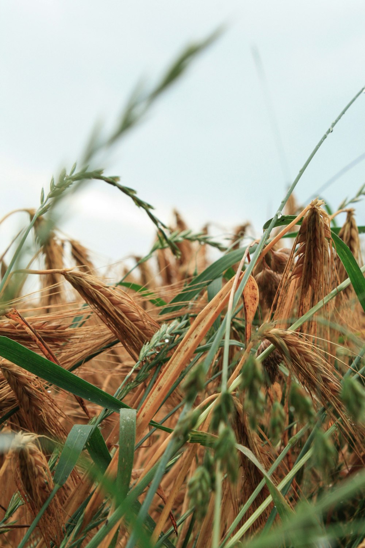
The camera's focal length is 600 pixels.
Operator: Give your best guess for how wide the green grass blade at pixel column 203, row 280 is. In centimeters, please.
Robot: 1.0 centimeters
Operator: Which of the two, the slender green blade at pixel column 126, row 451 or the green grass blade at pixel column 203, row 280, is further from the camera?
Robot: the green grass blade
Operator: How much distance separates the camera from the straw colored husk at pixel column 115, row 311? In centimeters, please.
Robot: 39.4 centimeters
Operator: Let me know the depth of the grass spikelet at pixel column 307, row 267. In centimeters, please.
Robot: 36.1 centimeters
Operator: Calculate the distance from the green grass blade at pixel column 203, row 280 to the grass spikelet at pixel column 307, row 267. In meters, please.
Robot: 0.131 meters
